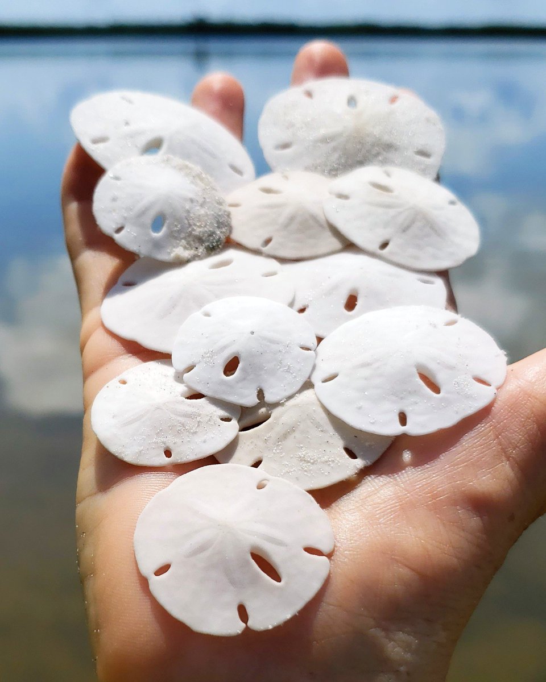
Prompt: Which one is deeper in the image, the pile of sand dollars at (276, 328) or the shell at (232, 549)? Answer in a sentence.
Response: Looking at the shell at (232, 549) and the pile of sand dollars at (276, 328), the one further back is the pile of sand dollars.

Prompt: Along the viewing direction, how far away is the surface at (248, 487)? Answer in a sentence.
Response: From the viewpoint of this photo, the surface at (248, 487) is 20.7 cm away.

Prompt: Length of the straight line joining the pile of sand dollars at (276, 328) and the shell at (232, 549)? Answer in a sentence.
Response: A string stretched from the pile of sand dollars at (276, 328) to the shell at (232, 549) would measure 5.7 cm.

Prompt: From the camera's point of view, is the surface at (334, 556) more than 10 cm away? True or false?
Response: true

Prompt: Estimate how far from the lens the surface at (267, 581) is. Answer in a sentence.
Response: The depth of the surface at (267, 581) is 19.7 cm.

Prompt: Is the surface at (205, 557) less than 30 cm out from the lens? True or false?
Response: true

